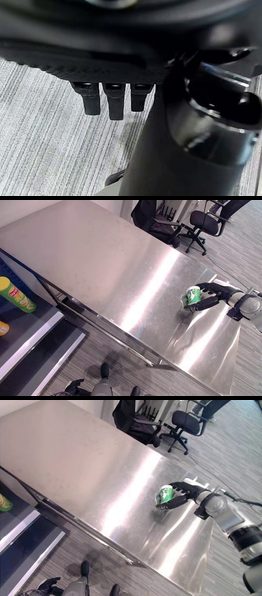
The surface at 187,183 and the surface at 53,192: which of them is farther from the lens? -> The surface at 53,192.
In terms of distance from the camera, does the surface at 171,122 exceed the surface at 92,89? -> No.
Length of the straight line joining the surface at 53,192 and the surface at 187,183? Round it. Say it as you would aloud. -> Sixty-one centimetres.
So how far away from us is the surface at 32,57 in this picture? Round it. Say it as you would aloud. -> Seven centimetres.
